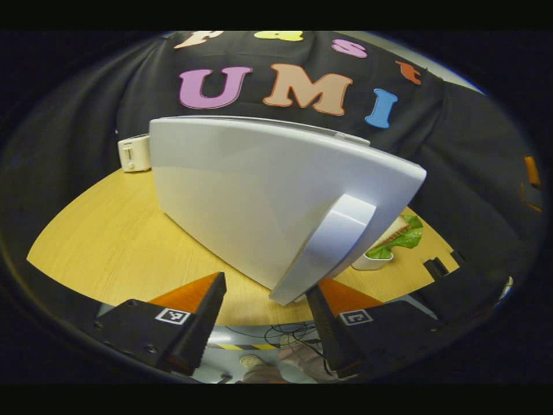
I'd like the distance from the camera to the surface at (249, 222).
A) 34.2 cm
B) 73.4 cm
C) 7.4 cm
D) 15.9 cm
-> D)
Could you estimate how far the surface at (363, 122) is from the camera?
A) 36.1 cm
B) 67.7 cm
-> B)
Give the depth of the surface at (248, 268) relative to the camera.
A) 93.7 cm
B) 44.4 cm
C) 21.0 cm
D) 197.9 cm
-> C)
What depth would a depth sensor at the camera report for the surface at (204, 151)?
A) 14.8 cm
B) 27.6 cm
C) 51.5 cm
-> A)
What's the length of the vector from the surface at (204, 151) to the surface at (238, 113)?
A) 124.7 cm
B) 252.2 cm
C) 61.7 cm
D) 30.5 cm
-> C)
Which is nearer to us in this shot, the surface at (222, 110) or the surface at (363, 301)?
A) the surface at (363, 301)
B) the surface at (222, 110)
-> A)
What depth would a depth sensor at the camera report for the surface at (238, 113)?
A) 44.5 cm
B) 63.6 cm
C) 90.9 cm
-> B)
